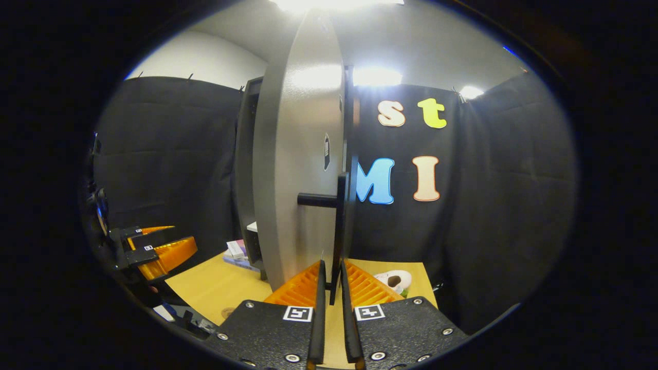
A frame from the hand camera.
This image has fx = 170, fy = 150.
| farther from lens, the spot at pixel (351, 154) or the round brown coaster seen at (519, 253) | No round brown coaster in view. |
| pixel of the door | (298, 170) |
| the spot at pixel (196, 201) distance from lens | 782 millimeters. |
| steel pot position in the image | Not found. |
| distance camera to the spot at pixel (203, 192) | 824 millimeters. |
